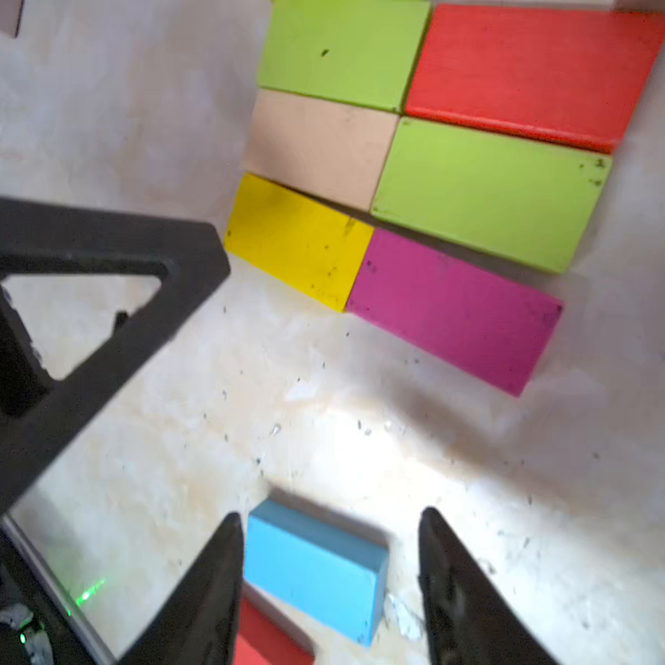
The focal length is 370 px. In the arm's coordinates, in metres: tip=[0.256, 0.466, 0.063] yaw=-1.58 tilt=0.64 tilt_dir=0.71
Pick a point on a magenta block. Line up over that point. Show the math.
Magenta block: pixel (471, 317)
Spot straight below the gripper: (387, 470)
Error right in the image ≈ 0.031 m
Error up in the image ≈ 0.054 m
Image right, in the arm's axes = (cos(yaw), sin(yaw)) = (cos(-1.58), sin(-1.58)) = (-0.009, -1.000)
Image up, in the arm's axes = (-sin(yaw), cos(yaw)) = (1.000, -0.009)
Move = error right × image right + error up × image up = 0.031 × (-0.009, -1.000) + 0.054 × (1.000, -0.009) = (0.054, -0.031) m
Target = tip + move = (0.256, 0.466) + (0.054, -0.031) = (0.310, 0.435) m
Length of the move = √(0.054² + (-0.031)²) = 0.062 m
Lined up before moving (within 0.02 m)? 0.062 ≥ 0.02, so no
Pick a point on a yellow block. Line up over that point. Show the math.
Yellow block: pixel (286, 234)
Spot straight below the gripper: (387, 470)
Error right in the image ≈ -0.034 m
Error up in the image ≈ 0.084 m
Image right, in the arm's axes = (cos(yaw), sin(yaw)) = (cos(-1.58), sin(-1.58)) = (-0.009, -1.000)
Image up, in the arm's axes = (-sin(yaw), cos(yaw)) = (1.000, -0.009)
Move = error right × image right + error up × image up = -0.034 × (-0.009, -1.000) + 0.084 × (1.000, -0.009) = (0.084, 0.033) m
Target = tip + move = (0.256, 0.466) + (0.084, 0.033) = (0.340, 0.499) m
Length of the move = √(0.084² + 0.033²) = 0.090 m
Lined up before moving (within 0.02 m)? 0.090 ≥ 0.02, so no
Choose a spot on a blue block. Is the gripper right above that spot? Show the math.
Blue block: pixel (323, 569)
Spot straight below the gripper: (387, 470)
Error right in the image ≈ -0.022 m
Error up in the image ≈ -0.035 m
Image right, in the arm's axes = (cos(yaw), sin(yaw)) = (cos(-1.58), sin(-1.58)) = (-0.009, -1.000)
Image up, in the arm's axes = (-sin(yaw), cos(yaw)) = (1.000, -0.009)
Move = error right × image right + error up × image up = -0.022 × (-0.009, -1.000) + (-0.035) × (1.000, -0.009) = (-0.035, 0.022) m
Target = tip + move = (0.256, 0.466) + (-0.035, 0.022) = (0.221, 0.488) m
Length of the move = √((-0.035)² + 0.022²) = 0.041 m
Lined up (within 0.02 m)? 0.041 ≥ 0.02, so no
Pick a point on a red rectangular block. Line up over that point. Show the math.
Red rectangular block: pixel (541, 75)
Spot straight below the gripper: (387, 470)
Error right in the image ≈ 0.049 m
Error up in the image ≈ 0.114 m
Image right, in the arm's axes = (cos(yaw), sin(yaw)) = (cos(-1.58), sin(-1.58)) = (-0.009, -1.000)
Image up, in the arm's axes = (-sin(yaw), cos(yaw)) = (1.000, -0.009)
Move = error right × image right + error up × image up = 0.049 × (-0.009, -1.000) + 0.114 × (1.000, -0.009) = (0.114, -0.050) m
Target = tip + move = (0.256, 0.466) + (0.114, -0.050) = (0.370, 0.416) m
Length of the move = √(0.114² + (-0.050)²) = 0.124 m
Lined up before moving (within 0.02 m)? 0.124 ≥ 0.02, so no
